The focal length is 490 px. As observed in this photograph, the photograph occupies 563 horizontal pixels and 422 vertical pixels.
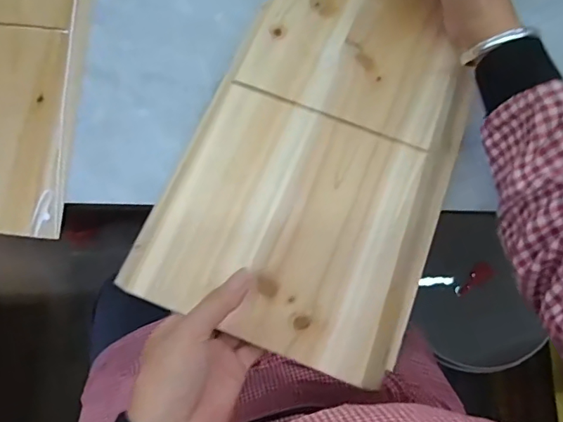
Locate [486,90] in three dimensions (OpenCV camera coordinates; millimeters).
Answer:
(167, -98, 384)

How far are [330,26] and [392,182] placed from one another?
155mm

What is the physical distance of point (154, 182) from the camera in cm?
46.5

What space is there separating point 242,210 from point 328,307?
0.108 metres

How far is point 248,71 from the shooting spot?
439 millimetres

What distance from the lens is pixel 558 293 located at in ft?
1.015

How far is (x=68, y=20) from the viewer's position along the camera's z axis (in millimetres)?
484

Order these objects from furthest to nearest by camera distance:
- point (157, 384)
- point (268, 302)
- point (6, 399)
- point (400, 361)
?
point (6, 399) → point (400, 361) → point (268, 302) → point (157, 384)

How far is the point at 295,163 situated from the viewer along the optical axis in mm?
424

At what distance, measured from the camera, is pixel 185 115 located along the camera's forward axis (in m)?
0.482

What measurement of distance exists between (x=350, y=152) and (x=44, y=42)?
1.037 feet

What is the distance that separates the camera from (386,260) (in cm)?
40.7

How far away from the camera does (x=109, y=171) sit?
46.9 cm

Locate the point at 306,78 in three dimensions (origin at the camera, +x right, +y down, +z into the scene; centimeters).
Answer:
(2.3, -12.0, 43.4)

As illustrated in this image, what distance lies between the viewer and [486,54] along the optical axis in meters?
0.370

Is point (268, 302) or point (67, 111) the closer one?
point (268, 302)

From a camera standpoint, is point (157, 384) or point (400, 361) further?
point (400, 361)

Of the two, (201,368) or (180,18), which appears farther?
(180,18)

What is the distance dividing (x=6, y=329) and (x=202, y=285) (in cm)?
86.0

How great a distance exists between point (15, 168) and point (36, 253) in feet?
2.716

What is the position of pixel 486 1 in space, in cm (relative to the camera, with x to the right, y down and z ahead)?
(15.4, -15.8, 35.3)

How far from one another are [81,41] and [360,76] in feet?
0.900

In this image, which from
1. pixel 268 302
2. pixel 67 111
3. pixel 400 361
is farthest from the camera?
pixel 400 361
